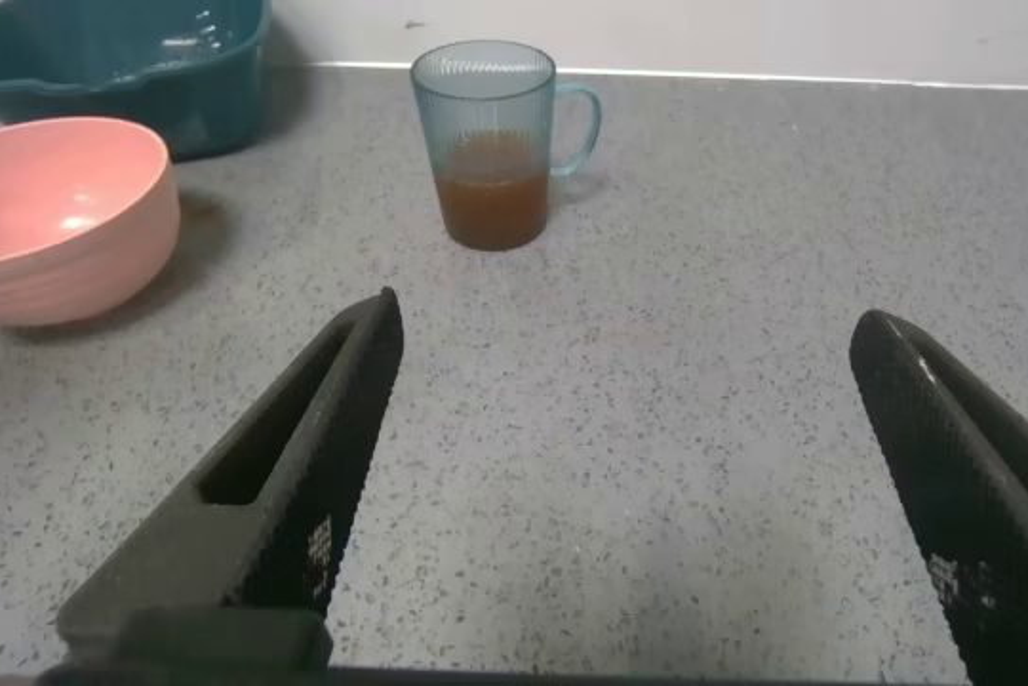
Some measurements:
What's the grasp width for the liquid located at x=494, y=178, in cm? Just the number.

6.9

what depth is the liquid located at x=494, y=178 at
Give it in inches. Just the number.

14.6

